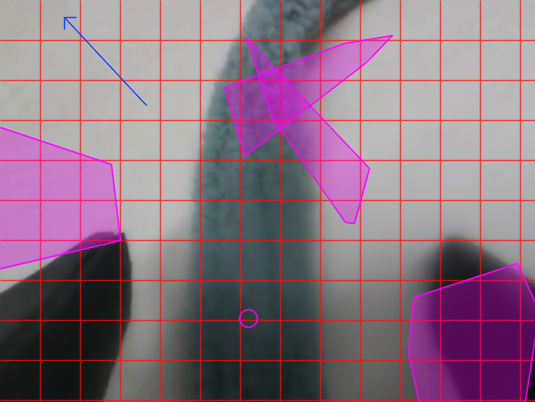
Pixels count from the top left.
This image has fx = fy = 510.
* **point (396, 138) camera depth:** 133 millimeters
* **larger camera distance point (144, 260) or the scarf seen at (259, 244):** Point (144, 260)
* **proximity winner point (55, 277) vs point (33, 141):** Point (55, 277)
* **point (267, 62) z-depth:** 127 millimeters
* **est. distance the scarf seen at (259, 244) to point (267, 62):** 46 millimeters
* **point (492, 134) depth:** 127 millimeters
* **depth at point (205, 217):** 132 millimeters
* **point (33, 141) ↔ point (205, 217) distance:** 68 millimeters
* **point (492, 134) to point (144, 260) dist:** 100 millimeters
